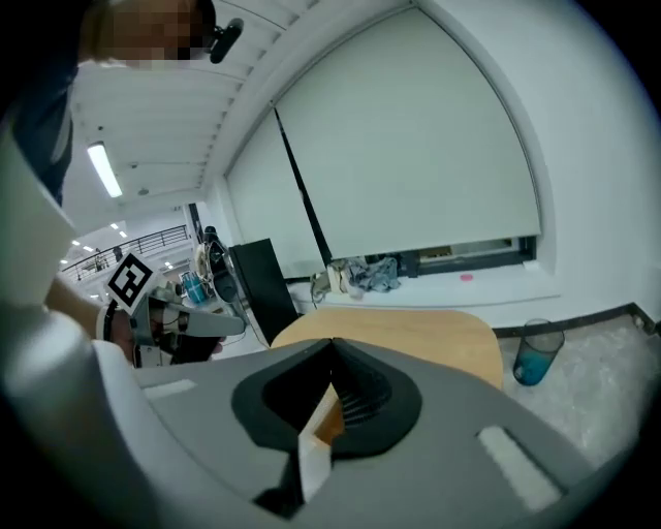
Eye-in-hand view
- In this picture, how far from the camera is the spot at pixel [413, 226]? Reply in plain English.
- Depth: 3.3 feet.
- Give me the range from the camera to the spot at pixel [243, 195]. Reply in plain English.
- Somewhere near 7.3 feet.
- Compare the spot at pixel [438, 161] with the spot at pixel [200, 160]: which one is closer to the camera? Reply in plain English.
- The spot at pixel [438, 161] is nearer.
- Depth reading at the spot at pixel [450, 172]? Reply in plain English.
- Roughly 2.4 feet.
